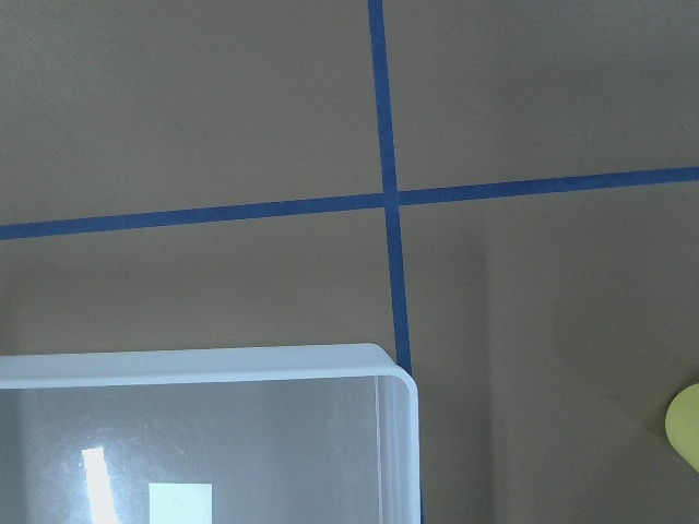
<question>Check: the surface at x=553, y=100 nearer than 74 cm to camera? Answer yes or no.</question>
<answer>yes</answer>
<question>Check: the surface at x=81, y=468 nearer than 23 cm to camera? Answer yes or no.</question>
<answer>no</answer>
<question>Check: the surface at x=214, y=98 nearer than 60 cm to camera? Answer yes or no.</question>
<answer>yes</answer>
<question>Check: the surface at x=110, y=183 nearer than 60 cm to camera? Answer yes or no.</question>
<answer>yes</answer>
